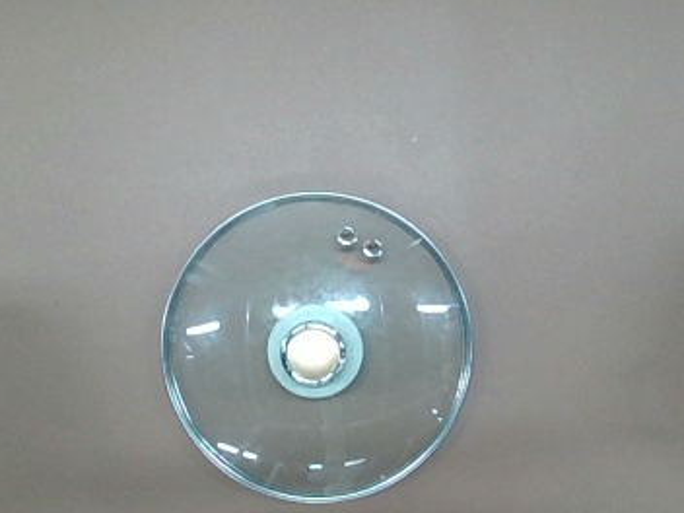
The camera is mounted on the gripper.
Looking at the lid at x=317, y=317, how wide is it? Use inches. 9.4 inches
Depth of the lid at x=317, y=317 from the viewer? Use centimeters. 55.9 centimeters
